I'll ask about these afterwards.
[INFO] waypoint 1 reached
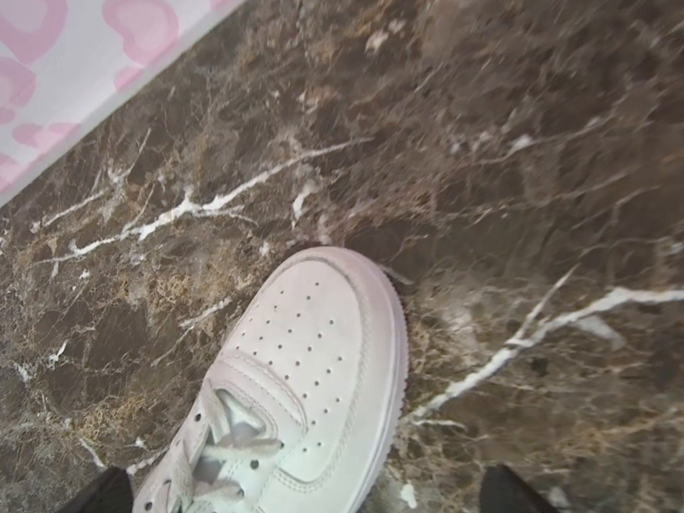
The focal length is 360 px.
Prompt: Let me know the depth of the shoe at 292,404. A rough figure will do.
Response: ~15 cm.

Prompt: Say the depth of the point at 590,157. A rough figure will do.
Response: ~20 cm.

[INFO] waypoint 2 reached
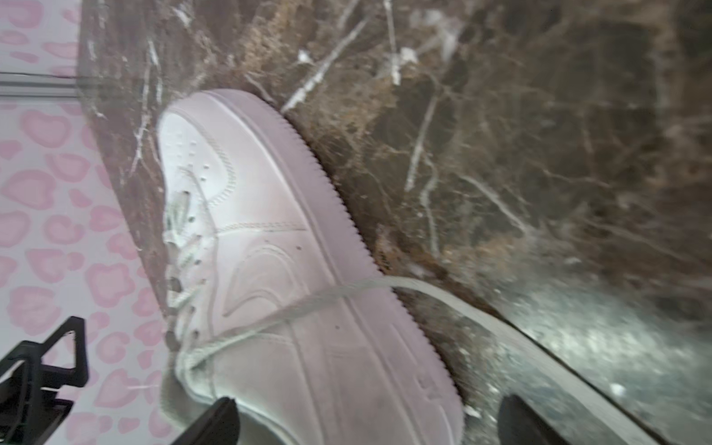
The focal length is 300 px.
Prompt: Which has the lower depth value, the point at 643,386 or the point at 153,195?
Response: The point at 643,386.

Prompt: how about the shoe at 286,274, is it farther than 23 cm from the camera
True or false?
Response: False.

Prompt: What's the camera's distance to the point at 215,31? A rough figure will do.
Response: ~23 cm.

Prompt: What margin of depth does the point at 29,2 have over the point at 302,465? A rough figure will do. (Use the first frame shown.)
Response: ~11 cm.

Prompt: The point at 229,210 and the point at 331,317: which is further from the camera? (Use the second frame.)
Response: The point at 229,210.

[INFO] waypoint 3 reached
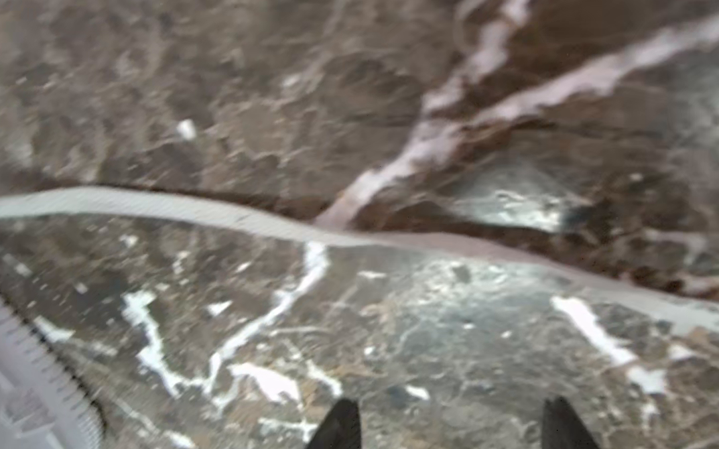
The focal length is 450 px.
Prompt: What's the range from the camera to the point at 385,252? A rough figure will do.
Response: ~13 cm.

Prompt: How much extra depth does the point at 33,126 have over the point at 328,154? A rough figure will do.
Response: ~4 cm.

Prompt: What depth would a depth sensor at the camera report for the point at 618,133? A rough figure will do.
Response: ~8 cm.

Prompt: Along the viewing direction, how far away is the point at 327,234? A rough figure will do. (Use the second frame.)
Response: ~16 cm.

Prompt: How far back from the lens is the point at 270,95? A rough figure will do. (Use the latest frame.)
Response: ~12 cm.

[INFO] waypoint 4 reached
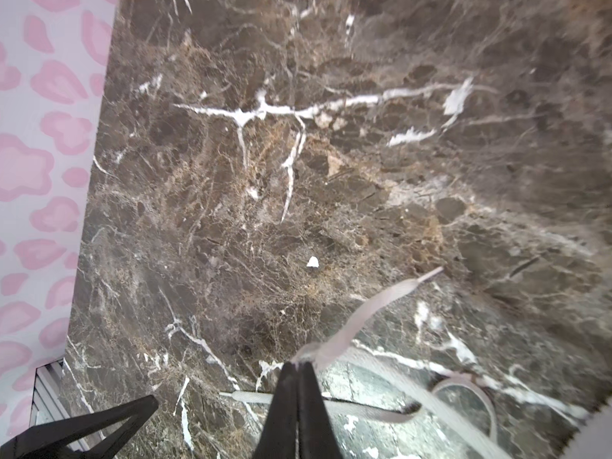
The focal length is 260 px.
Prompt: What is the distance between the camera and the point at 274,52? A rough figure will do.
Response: ~22 cm.

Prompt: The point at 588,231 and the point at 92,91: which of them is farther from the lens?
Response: The point at 92,91.

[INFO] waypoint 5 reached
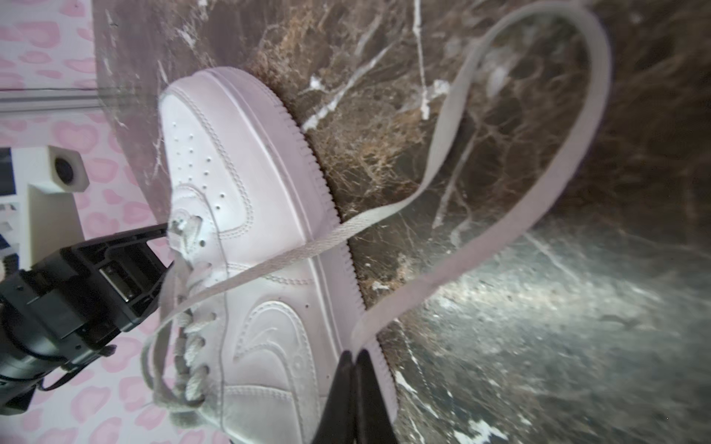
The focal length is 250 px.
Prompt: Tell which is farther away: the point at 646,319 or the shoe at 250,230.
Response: The shoe at 250,230.

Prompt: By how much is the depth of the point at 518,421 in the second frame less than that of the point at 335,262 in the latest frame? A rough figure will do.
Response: 7 cm.

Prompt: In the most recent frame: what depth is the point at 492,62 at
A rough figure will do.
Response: ~8 cm.

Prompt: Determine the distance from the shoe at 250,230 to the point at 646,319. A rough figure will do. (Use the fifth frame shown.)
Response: ~17 cm.

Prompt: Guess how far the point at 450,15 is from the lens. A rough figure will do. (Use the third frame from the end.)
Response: ~9 cm.

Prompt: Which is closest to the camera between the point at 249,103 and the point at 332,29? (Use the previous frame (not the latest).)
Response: The point at 332,29.

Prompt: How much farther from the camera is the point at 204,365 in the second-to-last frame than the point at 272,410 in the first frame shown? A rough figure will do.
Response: 12 cm.

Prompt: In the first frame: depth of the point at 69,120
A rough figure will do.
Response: ~34 cm.

